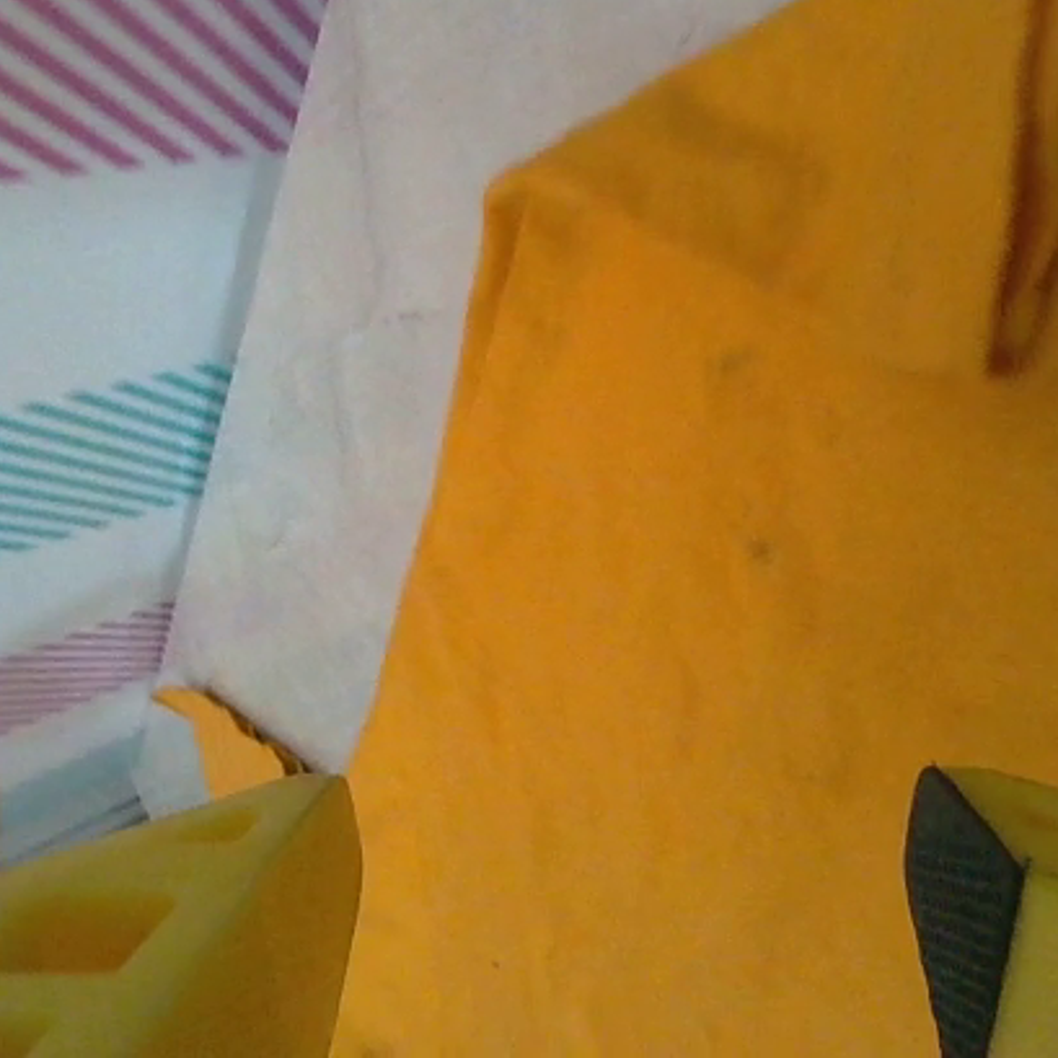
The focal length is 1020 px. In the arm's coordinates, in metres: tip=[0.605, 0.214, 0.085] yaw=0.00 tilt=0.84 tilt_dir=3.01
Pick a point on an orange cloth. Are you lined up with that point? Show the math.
Orange cloth: pixel (958, 384)
Spot straight below the gripper: (988, 592)
Gap right in the image ~ -0.007 m
Gap up in the image ~ 0.027 m
Image right, in the arm's axes = (cos(yaw), sin(yaw)) = (cos(0.00), sin(0.00)) = (1.000, 0.000)
Image up, in the arm's axes = (-sin(yaw), cos(yaw)) = (0.000, 1.000)
Move = gap right * image right + gap up * image up = -0.007 * (1.000, 0.000) + 0.027 * (0.000, 1.000) = (-0.007, 0.027) m
Target = tip + move = (0.605, 0.214) + (-0.007, 0.027) = (0.598, 0.241) m
Length of the move = sqrt((-0.007)**2 + 0.027**2) = 0.028 m
Lined up (within 0.02 m)? 0.028 >= 0.02, so no
